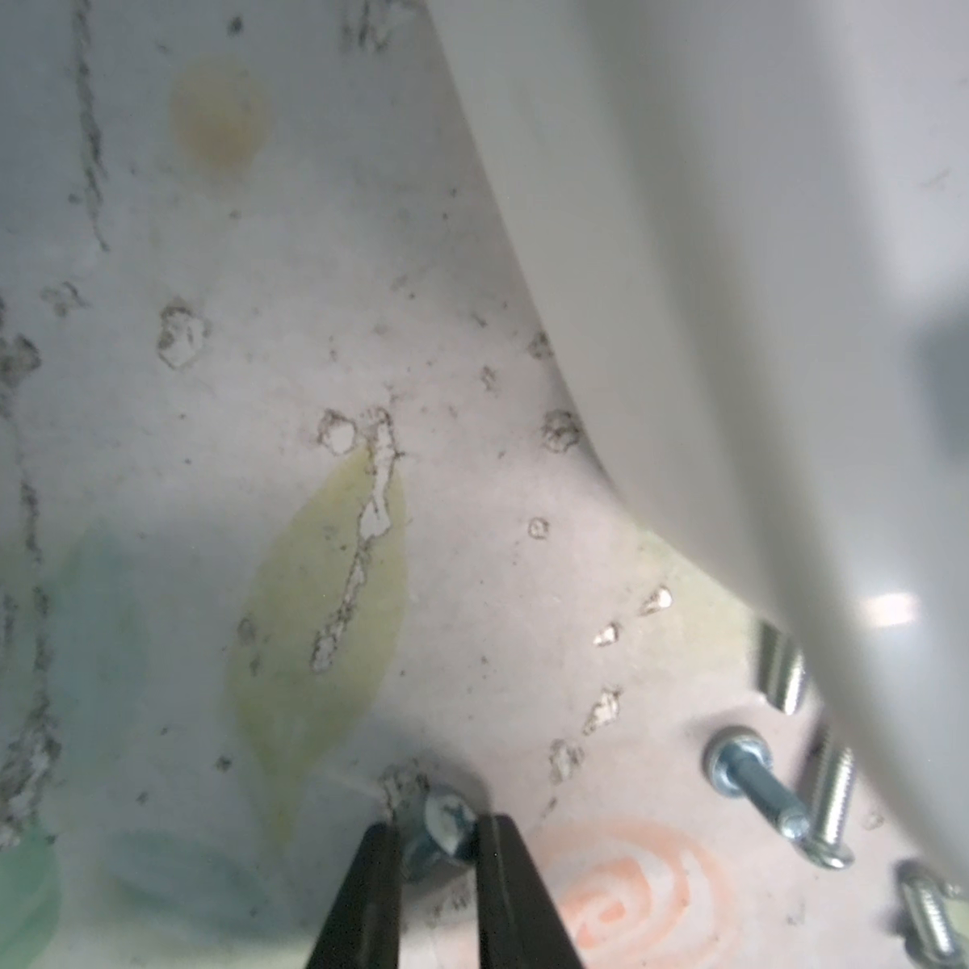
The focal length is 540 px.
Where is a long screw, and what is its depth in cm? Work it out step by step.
Pixel: (826, 849)
Edges: (826, 867), (827, 732)
Span in the image = √((827 − 826)² + (867 − 732)²) = 135 px
Physical span ≈ 2.7 cm
Distance from the camera = focal length × physical span ÷ span in the image = 540 × 2.7 ÷ 135 = 10.8 cm
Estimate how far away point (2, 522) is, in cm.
8.2
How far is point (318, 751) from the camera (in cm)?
9.3
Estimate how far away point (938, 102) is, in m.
0.08
